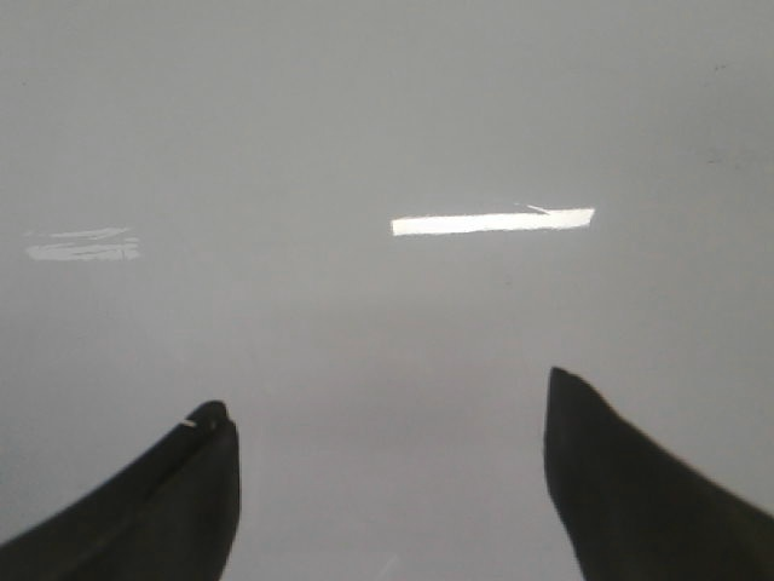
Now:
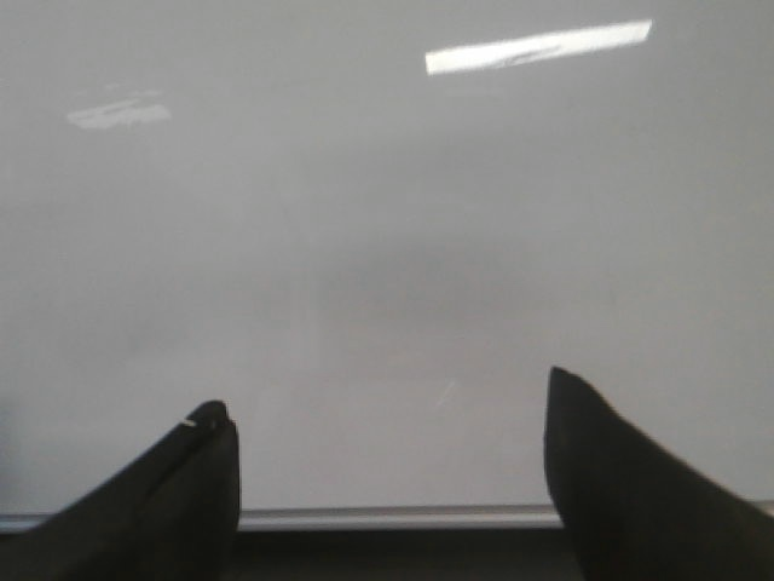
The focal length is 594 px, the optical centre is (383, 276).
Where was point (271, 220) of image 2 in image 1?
[235, 359]
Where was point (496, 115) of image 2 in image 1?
[453, 278]
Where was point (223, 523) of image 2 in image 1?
on the gripper
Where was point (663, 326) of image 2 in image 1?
hidden
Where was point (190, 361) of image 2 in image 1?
hidden
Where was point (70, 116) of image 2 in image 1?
[55, 249]
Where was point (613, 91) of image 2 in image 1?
[555, 266]
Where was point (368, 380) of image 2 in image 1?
[315, 532]
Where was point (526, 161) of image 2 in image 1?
[479, 321]
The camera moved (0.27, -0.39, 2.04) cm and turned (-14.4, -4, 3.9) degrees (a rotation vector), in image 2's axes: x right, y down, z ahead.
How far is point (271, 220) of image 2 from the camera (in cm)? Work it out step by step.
Same point in image 1: (235, 359)
Lens distortion: small
With the camera's turn undone = (235, 359) rotated by (14.4, 4, -3.9) degrees = (280, 217)
Disparity in x = 280 - 271 = 9 px, too small to triangulate
Depth ≈ 37.4 cm
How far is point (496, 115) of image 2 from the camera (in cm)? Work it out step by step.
Same point in image 1: (453, 278)
Lens distortion: small
With the camera's turn undone = (453, 278) rotated by (14.4, 4, -3.9) degrees = (493, 118)
Disparity in x = 493 - 496 = -3 px, too small to triangulate
Depth ≈ 33.5 cm
